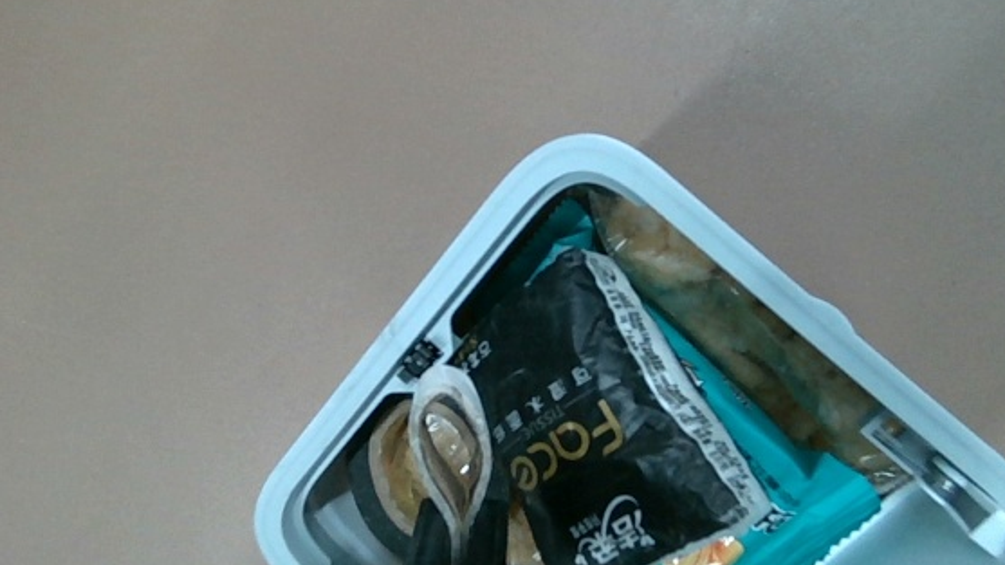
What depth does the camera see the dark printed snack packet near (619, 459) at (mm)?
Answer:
approx. 161 mm
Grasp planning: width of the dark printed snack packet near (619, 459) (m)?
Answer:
approx. 0.049 m
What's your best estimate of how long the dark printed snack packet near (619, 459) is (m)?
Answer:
approx. 0.070 m
